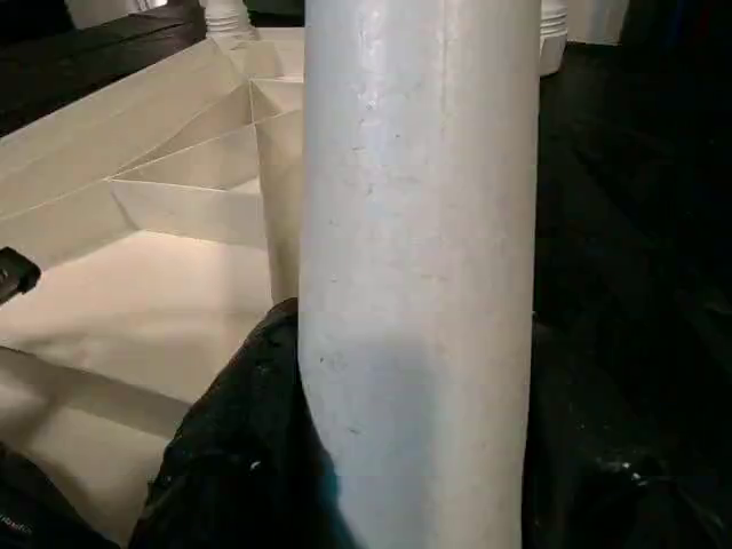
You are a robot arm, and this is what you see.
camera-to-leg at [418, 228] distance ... 0.07 metres
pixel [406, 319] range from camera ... 0.07 metres
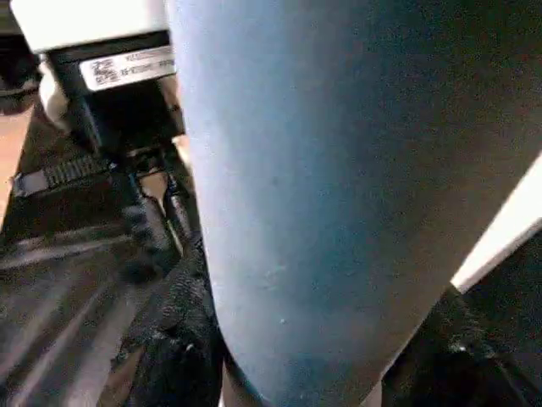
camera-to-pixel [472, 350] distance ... 0.07 metres
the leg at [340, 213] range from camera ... 0.05 metres
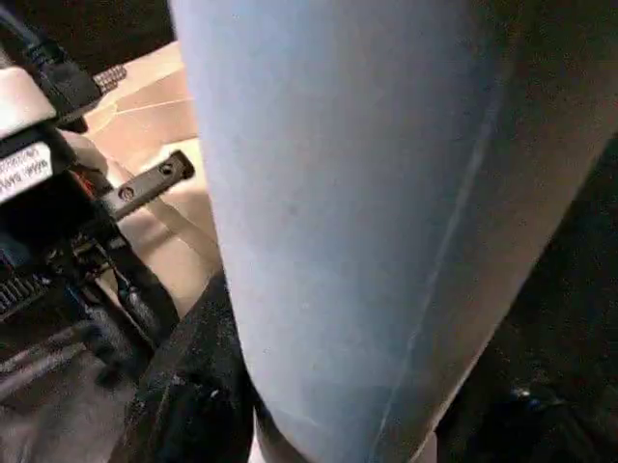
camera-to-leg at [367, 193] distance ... 0.04 metres
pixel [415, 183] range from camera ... 0.04 metres
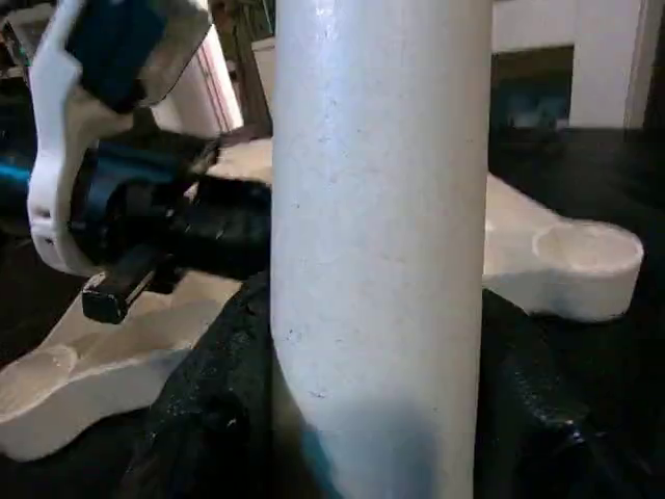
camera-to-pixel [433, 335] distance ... 0.07 metres
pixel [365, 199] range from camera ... 0.07 metres
